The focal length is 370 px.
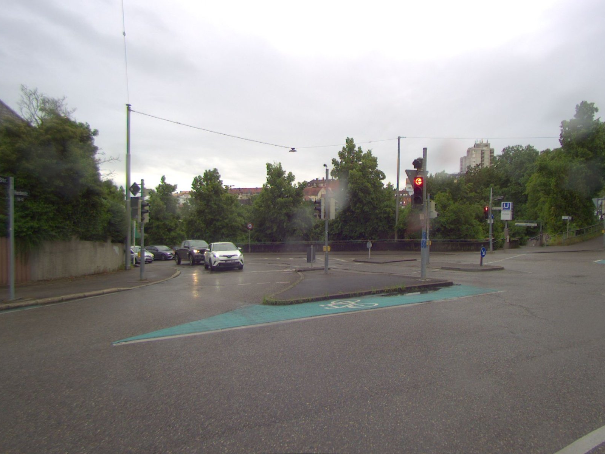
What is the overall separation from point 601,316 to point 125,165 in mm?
21443

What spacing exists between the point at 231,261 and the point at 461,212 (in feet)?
65.2

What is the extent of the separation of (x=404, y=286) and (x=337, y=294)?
2332 mm

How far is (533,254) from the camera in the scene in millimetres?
20622

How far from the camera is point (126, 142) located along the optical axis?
20.9m

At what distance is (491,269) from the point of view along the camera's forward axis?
47.4 feet

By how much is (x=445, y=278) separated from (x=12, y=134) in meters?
14.4

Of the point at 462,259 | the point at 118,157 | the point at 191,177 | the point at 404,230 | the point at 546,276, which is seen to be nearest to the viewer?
the point at 546,276

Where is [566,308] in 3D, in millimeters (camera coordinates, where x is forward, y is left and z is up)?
(7152, -5125, -1522)

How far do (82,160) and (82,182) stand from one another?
0.85 m

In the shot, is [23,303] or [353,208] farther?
[353,208]

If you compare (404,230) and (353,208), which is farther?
(353,208)

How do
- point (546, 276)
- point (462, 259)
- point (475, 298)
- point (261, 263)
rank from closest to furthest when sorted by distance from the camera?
point (475, 298)
point (546, 276)
point (462, 259)
point (261, 263)

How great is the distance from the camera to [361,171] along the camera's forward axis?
3390 cm

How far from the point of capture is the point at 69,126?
13.1m

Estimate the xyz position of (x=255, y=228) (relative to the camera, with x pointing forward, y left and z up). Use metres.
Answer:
(42.85, 5.39, -0.16)

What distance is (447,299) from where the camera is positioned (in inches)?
331

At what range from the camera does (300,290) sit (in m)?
9.16

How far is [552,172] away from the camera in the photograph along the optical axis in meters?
32.1

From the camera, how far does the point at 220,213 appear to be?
44.4m

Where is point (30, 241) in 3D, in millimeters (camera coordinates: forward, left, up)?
(13476, 9728, -500)

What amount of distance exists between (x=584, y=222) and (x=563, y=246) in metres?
13.1
